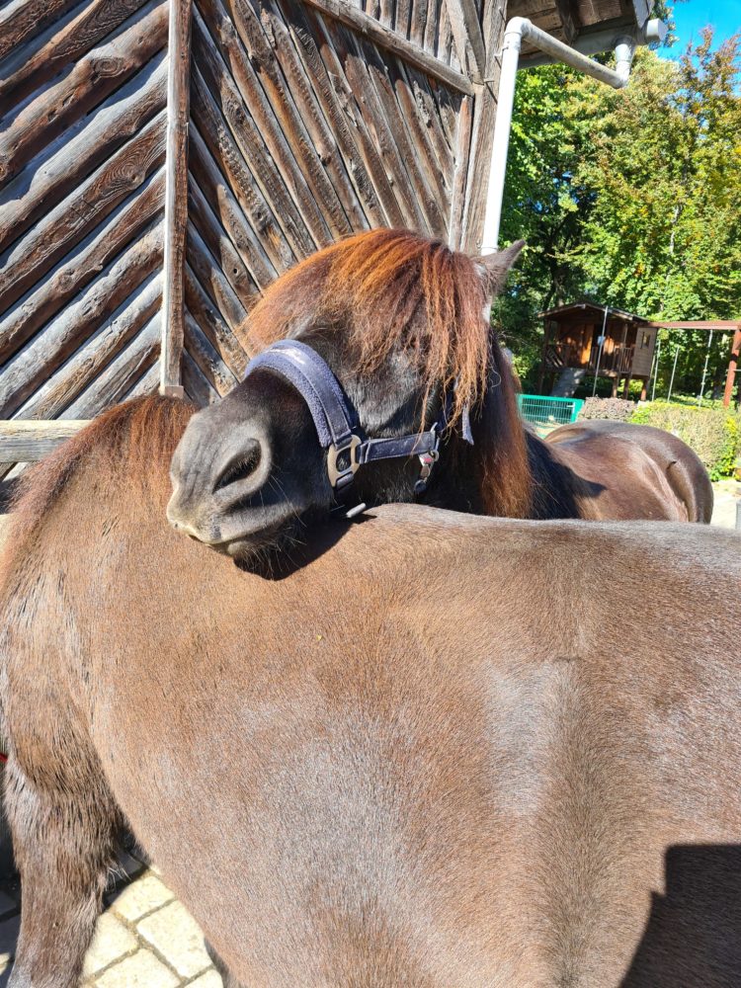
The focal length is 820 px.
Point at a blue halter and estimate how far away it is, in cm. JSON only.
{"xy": [346, 417], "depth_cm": 86.7}
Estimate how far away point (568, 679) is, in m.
0.629
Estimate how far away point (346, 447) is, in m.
0.860
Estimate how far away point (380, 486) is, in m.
0.952
